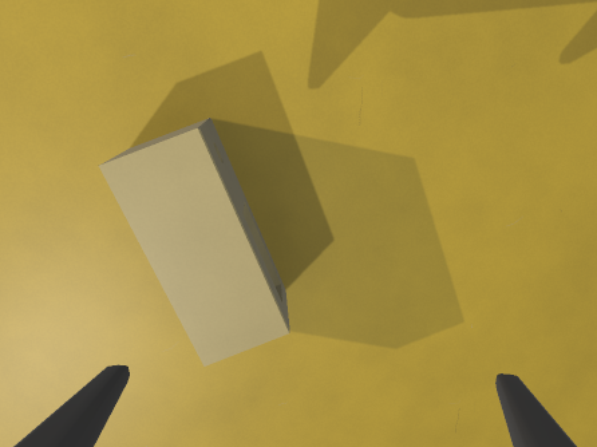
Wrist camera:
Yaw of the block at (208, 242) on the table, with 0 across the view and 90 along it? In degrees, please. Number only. 69
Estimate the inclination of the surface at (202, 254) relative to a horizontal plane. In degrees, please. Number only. 0
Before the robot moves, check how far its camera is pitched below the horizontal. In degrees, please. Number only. 74
